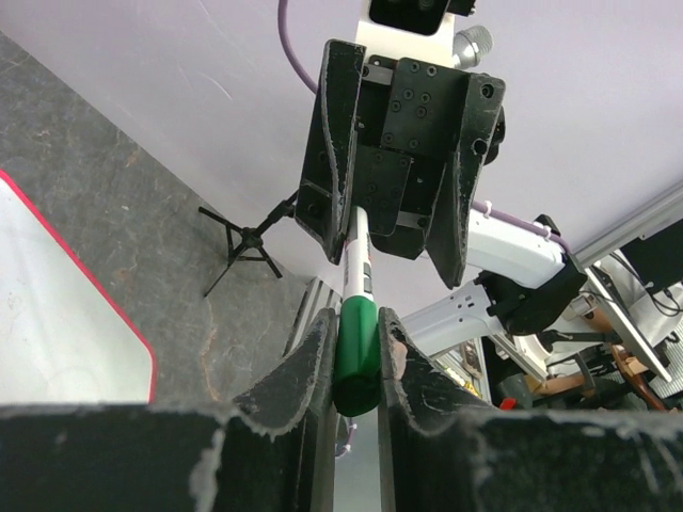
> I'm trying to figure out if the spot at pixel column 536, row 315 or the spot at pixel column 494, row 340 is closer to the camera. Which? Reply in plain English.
The spot at pixel column 536, row 315, by the look of it.
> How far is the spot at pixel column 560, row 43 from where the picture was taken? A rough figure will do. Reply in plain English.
The camera is 67 cm from the spot at pixel column 560, row 43.
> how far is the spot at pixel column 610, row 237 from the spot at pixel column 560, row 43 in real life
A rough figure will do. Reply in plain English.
Around 36 cm.
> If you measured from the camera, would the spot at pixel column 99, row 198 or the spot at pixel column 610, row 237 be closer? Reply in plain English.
Should be the spot at pixel column 99, row 198.
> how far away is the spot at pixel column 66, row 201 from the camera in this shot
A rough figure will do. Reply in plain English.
It's roughly 63 cm from the lens.
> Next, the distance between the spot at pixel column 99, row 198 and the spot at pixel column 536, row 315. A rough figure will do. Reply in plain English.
roughly 62 cm
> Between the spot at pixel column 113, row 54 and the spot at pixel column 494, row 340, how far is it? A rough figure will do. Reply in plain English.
Around 127 cm.
